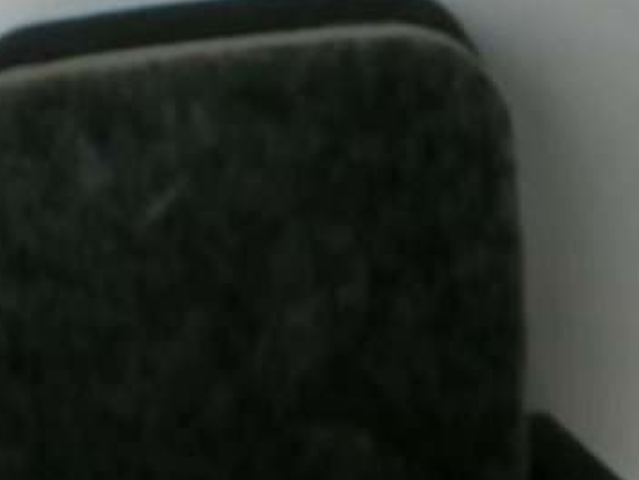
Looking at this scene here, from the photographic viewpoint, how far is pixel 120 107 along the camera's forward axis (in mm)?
86

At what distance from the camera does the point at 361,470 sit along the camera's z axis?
0.323 feet

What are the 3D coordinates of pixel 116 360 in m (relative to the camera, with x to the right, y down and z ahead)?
(-0.017, 0.010, 0.094)

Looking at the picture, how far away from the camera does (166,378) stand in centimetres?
9.5

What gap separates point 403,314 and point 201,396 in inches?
0.76

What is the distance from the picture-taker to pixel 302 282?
9.3cm

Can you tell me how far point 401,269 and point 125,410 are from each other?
0.027m

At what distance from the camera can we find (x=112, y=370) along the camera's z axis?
0.094 meters

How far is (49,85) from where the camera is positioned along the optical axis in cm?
8.5

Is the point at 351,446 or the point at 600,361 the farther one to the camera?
the point at 600,361

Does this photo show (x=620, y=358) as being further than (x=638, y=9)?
Yes

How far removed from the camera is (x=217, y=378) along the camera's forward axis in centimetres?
9.6

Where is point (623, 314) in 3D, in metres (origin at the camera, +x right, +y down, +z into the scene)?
(0.032, 0.008, 0.119)

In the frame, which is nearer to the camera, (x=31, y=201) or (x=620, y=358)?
(x=31, y=201)

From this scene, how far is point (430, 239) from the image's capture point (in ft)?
0.294

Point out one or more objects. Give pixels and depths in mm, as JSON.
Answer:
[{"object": "block", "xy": [233, 287], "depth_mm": 94}]

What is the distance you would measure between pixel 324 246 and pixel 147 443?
0.024m
